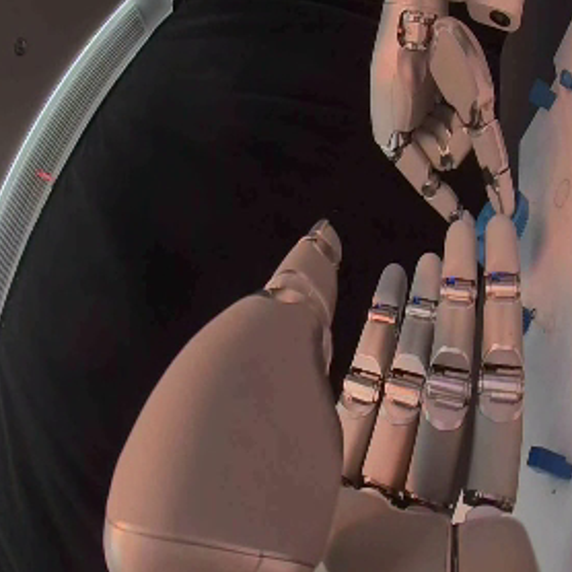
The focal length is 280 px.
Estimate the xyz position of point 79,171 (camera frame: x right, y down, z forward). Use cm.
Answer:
(-76.0, -35.3, 85.3)

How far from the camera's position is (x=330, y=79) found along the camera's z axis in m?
0.728

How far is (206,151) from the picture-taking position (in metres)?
0.740

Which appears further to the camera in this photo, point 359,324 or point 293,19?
point 293,19

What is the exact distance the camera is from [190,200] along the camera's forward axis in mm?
711

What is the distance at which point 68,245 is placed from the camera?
776 mm

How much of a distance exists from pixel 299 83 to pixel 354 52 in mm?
198

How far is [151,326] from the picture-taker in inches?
25.58

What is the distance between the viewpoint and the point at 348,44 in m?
0.754

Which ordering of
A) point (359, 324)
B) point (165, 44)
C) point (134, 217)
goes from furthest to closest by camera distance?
point (165, 44), point (134, 217), point (359, 324)

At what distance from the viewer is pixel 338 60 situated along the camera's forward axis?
74.2cm

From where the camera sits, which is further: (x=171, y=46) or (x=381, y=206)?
(x=171, y=46)

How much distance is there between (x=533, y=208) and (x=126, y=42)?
1.396m

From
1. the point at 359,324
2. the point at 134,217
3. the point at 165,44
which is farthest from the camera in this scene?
the point at 165,44

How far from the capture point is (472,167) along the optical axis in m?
0.601

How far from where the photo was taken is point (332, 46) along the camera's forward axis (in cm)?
76.1

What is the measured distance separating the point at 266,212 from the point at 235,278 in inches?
5.70

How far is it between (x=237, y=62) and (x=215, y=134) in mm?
250

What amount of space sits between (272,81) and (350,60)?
237 mm

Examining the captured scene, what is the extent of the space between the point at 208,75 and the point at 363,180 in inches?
23.32

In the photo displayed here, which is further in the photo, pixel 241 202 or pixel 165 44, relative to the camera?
pixel 165 44

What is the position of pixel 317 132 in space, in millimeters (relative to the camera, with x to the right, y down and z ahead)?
(79, -320, 692)

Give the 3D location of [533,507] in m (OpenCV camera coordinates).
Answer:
(0.153, 0.105, 0.106)
